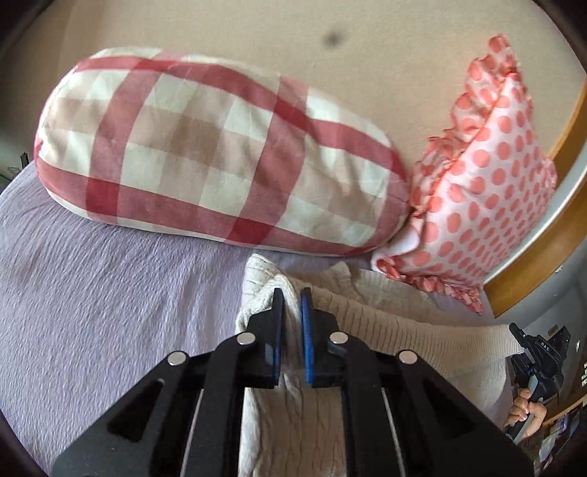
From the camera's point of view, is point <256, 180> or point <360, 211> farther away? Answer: point <360, 211>
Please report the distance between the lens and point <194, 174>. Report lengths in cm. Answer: 15.7
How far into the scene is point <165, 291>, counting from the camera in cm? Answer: 16.5
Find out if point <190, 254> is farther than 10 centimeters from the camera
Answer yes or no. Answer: Yes
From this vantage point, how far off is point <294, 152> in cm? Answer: 18.2
